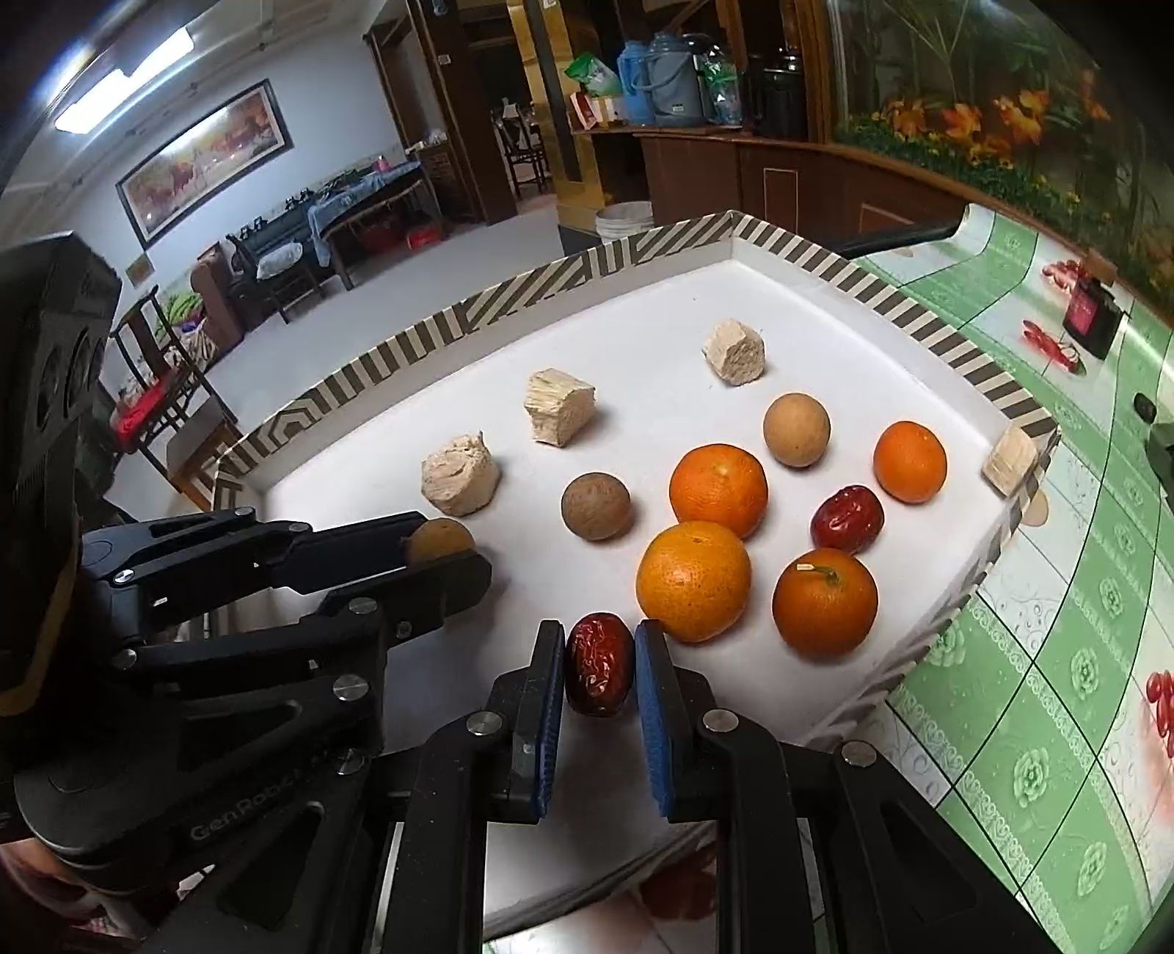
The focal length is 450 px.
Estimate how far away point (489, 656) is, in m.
0.14
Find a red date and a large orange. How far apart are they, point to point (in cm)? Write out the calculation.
Red date: at (600, 665), depth ~ 11.0 cm
Large orange: at (694, 582), depth ~ 11.4 cm
Difference in the image plane ~ 3.2 cm
Depth difference = 11.4 - 11.0 = 0.4 cm
Total distance = sqrt(difference in the image plane**2 + depth difference**2) = sqrt(3.2**2 + 0.4**2) = 3.2 cm
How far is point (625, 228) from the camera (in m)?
1.46
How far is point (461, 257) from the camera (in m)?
2.51
